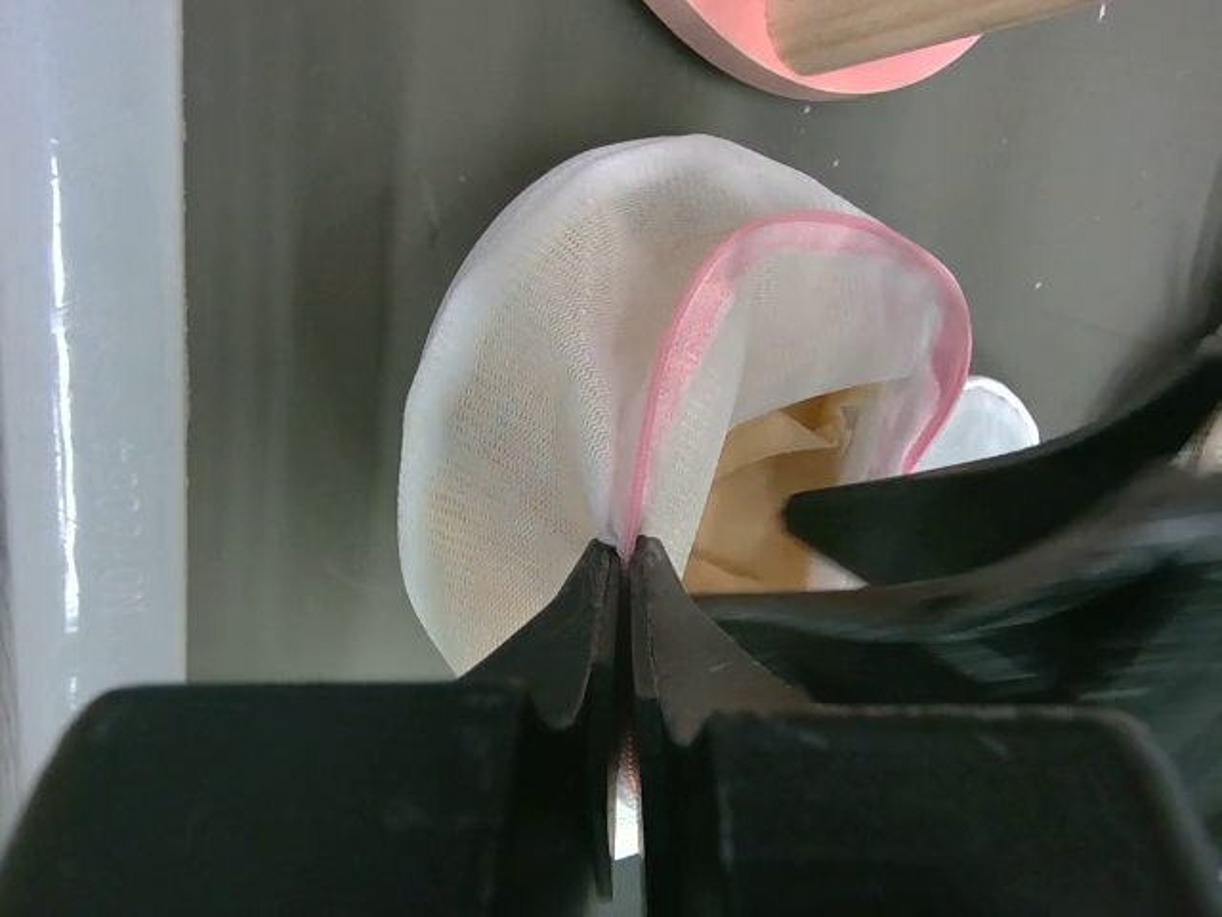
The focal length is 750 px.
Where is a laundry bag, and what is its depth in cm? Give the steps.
Pixel: (673, 291)
Opposite edges: (558, 167), (708, 497)
Size in pixels = sqrt((708 - 558)^2 + (497 - 167)^2) = 362 px
True size ≈ 7.9 cm
Distance from the camera = focal length * true size / size in pixels = 750 * 7.9 / 362 = 16.4 cm
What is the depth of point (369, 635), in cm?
21.5
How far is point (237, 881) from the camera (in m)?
0.03
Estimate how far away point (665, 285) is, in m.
0.16
